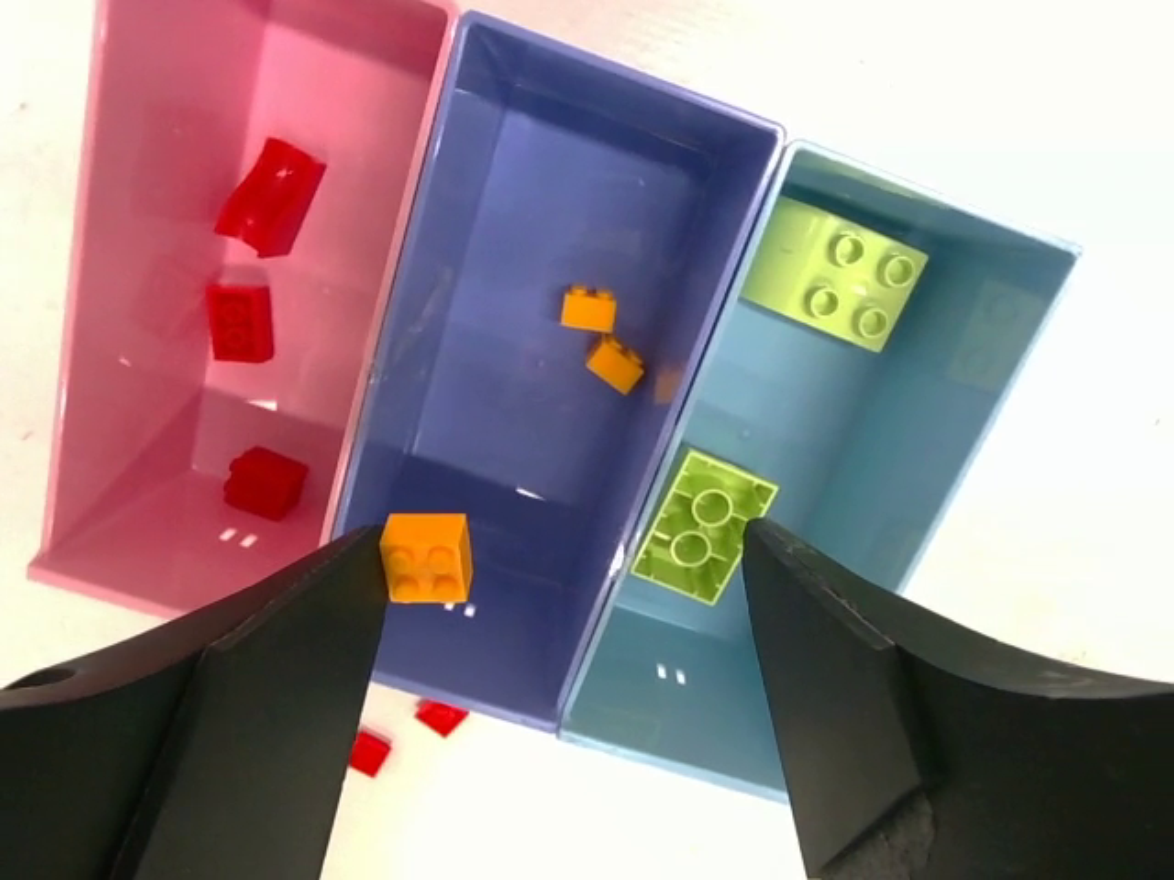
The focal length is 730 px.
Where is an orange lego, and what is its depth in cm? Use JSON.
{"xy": [426, 550], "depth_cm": 14.4}
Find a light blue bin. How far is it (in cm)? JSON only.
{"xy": [866, 439], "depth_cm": 23.4}
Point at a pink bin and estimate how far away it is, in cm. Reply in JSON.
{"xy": [193, 77], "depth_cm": 18.6}
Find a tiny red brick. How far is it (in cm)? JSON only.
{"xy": [443, 719], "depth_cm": 28.7}
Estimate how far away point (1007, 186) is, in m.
0.226
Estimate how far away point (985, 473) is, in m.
0.256
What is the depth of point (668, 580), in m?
0.241
